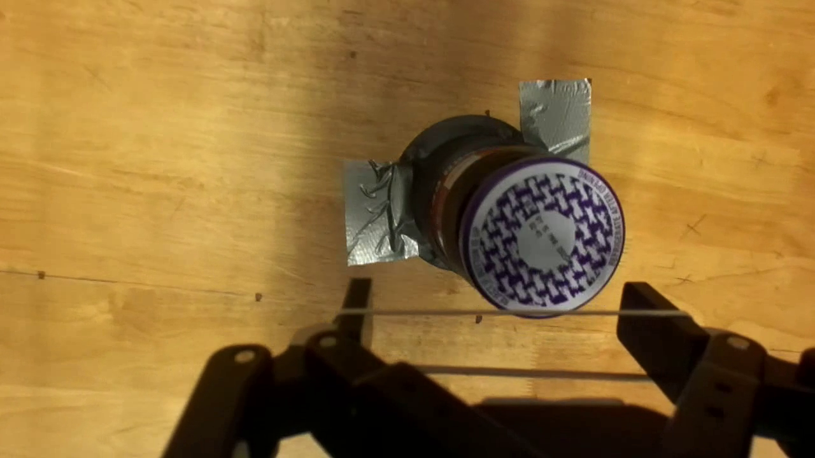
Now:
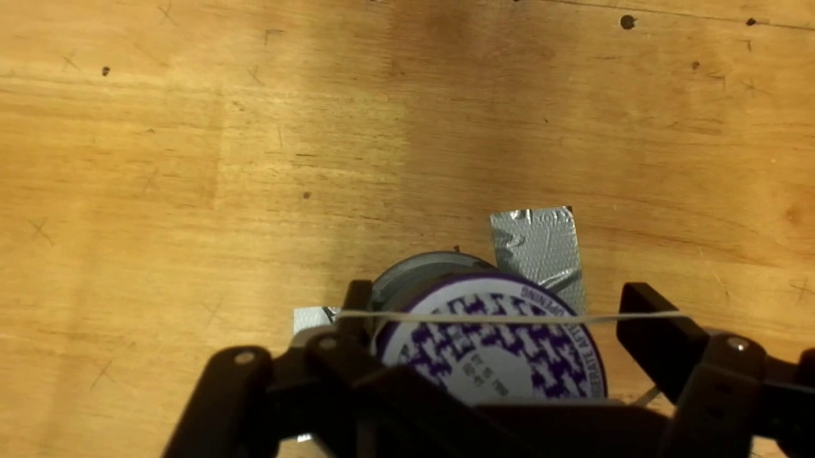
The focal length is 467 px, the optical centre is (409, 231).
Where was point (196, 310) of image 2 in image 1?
[256, 158]
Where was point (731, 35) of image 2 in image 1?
out of view
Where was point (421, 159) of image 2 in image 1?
[462, 24]
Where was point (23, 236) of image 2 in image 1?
[79, 81]
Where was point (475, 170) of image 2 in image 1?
[511, 38]
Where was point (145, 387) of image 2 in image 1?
[217, 222]
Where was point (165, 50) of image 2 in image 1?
out of view
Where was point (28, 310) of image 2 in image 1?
[99, 151]
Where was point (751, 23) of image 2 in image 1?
out of view
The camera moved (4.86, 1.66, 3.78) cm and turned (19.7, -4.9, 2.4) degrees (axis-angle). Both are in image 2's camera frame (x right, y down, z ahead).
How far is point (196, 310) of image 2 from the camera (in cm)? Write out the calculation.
Match in image 1: (256, 158)
Lens distortion: small
Corrected for the turn = (256, 158) rotated by (-19.7, 4.9, -2.4) degrees = (299, 326)
Parallax in x = 299 - 196 = 103 px
Pixels from centre = 299 - 409 = -110 px
Depth = (focal length * move right - pixels from centre * move ahead) / parallax = (467 * 4.86 - (-110) * 3.78) / 103 = (2269.62 - (-415.8)) / 103 = 2685.42 / 103 = 26.1 cm
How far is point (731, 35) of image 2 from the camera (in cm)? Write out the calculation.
Match in image 1: out of view, so can't triangulate
Depth by eye ≈ 28.9 cm
